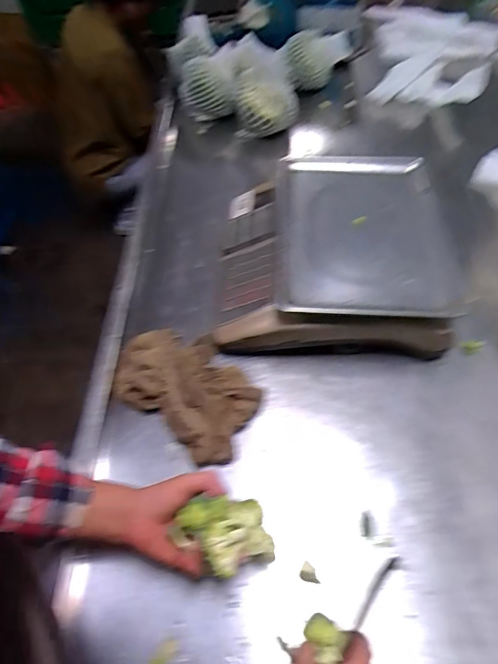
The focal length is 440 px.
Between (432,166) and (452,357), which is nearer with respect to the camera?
(452,357)

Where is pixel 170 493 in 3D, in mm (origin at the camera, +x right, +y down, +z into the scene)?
(-82, 168, 459)

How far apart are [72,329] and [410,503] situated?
4.690 ft

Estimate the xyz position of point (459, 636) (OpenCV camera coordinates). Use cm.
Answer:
(22.1, 32.0, 46.4)

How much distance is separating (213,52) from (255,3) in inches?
6.49

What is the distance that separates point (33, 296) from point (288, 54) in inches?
49.85

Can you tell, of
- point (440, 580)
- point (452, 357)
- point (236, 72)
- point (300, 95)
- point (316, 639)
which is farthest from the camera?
point (300, 95)

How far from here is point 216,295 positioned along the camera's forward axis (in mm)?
698

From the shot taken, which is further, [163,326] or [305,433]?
[163,326]

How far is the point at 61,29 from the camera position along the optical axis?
4.795 feet

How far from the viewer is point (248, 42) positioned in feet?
3.231

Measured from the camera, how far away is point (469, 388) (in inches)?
24.57

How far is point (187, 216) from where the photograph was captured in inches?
32.37

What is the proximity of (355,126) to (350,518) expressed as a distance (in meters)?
0.881

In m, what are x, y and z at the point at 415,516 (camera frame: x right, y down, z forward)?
(0.200, 0.222, 0.531)

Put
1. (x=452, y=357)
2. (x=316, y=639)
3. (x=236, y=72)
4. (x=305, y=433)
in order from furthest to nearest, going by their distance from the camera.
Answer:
(x=236, y=72), (x=452, y=357), (x=305, y=433), (x=316, y=639)

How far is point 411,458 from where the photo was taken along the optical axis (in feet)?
1.886

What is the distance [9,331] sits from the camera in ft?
5.305

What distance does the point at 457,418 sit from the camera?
60.1 centimetres

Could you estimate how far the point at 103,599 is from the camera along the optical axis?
484 mm

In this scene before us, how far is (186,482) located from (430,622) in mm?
300

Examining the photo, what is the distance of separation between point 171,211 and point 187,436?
0.456 meters

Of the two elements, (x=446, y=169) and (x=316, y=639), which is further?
(x=446, y=169)
